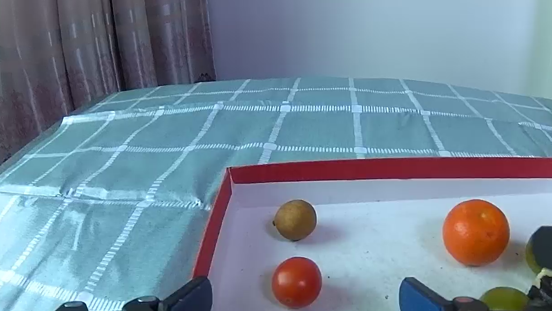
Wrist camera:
**Which of the brown fruit at (x=296, y=218) or the small red tomato at (x=296, y=277) sits with a smaller gap to the image's lower border? Format: JSON**
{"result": "the small red tomato"}

**Imagine arms parked at each side of the frame. Which arm, left or right, would need to stretch less to reach the grey-green checked cloth at (x=97, y=214)? Format: JSON**
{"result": "left"}

